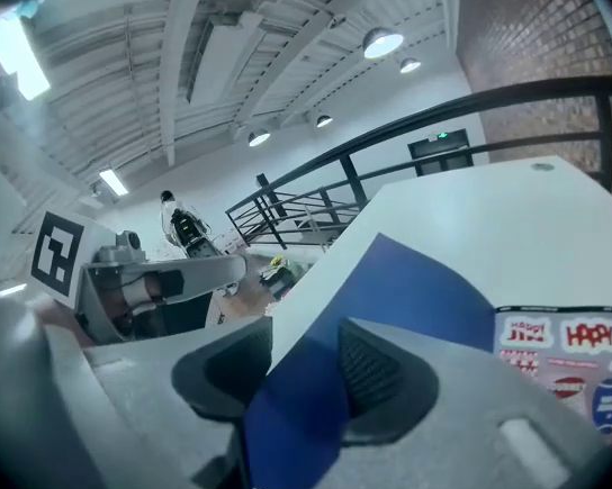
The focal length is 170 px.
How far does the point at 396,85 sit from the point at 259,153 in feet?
15.565

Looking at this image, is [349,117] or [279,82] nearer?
[279,82]

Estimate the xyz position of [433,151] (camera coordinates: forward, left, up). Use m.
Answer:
(4.371, -4.226, 3.027)

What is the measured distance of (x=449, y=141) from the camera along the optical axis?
3837 mm

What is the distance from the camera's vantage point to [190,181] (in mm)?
3668

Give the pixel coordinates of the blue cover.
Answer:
(422, 289)

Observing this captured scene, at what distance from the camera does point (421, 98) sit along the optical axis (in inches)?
133.21

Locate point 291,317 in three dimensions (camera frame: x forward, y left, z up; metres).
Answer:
(0.264, 0.022, -0.118)

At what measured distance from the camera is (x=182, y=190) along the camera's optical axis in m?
3.568

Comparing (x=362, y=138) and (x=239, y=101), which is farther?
(x=239, y=101)

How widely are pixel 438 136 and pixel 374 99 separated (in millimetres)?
2367

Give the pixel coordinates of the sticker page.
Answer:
(559, 362)

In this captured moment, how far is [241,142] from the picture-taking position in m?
4.360

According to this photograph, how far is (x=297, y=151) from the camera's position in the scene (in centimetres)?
565.9

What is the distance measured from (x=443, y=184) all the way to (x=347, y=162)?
72.3 cm

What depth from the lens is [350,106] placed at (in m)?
4.727

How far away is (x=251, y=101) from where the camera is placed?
288.1 centimetres

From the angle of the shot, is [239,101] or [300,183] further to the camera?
[300,183]

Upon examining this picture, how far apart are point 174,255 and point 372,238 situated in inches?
180.17
